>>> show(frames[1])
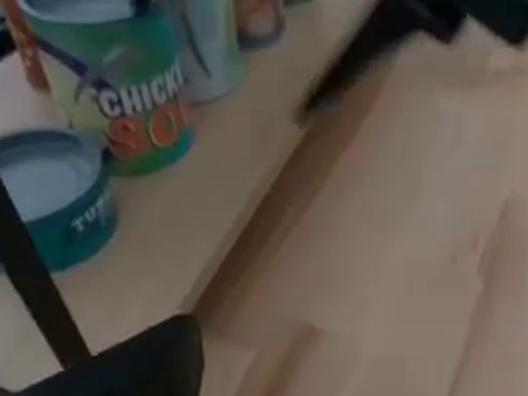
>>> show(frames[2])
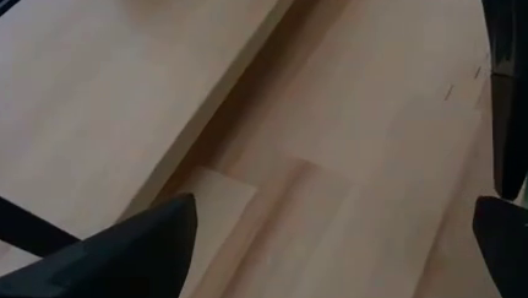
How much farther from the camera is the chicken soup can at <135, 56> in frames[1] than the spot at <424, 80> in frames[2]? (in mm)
71 millimetres
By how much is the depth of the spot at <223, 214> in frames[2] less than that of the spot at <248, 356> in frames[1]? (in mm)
87 millimetres
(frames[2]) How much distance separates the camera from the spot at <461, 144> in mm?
195 millimetres
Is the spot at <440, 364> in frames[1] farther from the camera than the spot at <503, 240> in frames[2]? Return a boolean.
true
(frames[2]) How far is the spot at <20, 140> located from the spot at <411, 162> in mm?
195 millimetres
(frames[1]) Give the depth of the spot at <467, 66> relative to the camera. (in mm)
476 millimetres
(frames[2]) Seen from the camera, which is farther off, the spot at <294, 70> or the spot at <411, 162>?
the spot at <294, 70>
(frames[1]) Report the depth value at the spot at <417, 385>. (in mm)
276 millimetres
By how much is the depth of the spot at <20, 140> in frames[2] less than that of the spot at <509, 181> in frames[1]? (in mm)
167 millimetres
